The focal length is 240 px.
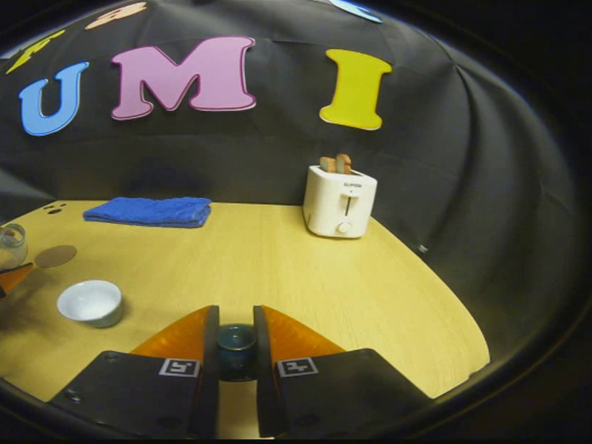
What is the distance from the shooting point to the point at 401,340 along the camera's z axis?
0.833 ft

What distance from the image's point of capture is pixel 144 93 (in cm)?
42.3

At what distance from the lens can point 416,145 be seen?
24.94 inches

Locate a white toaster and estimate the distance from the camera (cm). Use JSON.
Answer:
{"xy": [340, 200], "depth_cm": 49.2}

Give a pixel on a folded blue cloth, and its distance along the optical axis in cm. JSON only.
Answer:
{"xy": [149, 211], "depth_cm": 52.3}

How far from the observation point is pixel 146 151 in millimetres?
530

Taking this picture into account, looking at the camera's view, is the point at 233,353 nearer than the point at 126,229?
Yes

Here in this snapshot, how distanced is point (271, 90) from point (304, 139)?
0.546 ft

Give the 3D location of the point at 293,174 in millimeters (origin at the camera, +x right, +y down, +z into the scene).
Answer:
(-2, -151, 662)

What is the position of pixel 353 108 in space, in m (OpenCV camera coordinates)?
(0.172, -0.331, 0.549)

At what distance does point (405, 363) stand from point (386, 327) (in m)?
0.07

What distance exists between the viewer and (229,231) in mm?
505

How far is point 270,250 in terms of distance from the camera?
0.45m

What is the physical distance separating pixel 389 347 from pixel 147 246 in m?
0.46

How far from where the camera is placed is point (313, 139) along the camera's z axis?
0.60 meters

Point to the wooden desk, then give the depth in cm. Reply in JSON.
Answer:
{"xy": [276, 270], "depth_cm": 38.4}

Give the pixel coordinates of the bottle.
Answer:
(6, 247)

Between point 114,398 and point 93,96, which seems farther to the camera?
point 93,96

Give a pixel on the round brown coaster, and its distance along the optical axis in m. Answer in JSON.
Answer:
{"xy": [55, 255], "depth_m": 0.276}

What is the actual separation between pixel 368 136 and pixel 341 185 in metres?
0.26

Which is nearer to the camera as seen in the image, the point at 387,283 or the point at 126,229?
the point at 387,283

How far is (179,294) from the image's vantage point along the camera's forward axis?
279mm

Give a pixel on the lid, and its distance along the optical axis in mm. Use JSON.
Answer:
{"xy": [236, 342], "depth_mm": 98}
